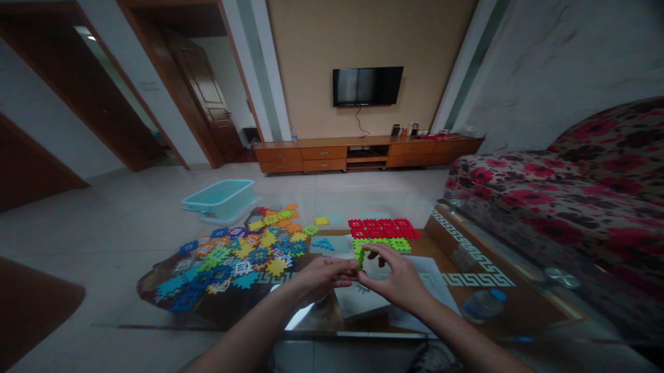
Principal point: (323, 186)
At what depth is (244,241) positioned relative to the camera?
1.758 feet

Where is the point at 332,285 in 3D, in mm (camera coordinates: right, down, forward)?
(19, 271, 331)

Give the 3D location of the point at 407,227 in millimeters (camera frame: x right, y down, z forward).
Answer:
(295, 195, 564)

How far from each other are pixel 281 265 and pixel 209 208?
376 mm

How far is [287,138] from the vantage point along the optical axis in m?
2.080

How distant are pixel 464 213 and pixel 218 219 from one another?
58.45 inches

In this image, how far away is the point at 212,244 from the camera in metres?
0.537

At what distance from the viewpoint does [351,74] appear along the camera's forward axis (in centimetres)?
336.3

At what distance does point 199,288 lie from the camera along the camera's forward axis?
406mm

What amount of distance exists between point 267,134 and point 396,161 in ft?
5.542

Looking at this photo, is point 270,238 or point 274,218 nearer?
point 270,238

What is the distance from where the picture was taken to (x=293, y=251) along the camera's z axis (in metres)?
0.495

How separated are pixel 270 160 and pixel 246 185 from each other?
1.344 m

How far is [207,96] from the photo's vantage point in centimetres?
215.6

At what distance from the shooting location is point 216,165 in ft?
8.599

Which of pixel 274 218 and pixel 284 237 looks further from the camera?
pixel 274 218

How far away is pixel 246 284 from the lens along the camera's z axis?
0.411 meters

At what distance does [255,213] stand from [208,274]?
403mm

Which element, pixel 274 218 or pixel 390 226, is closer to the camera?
pixel 390 226

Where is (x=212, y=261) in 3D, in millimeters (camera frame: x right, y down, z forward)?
(-324, 292, 469)

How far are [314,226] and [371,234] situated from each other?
203 millimetres
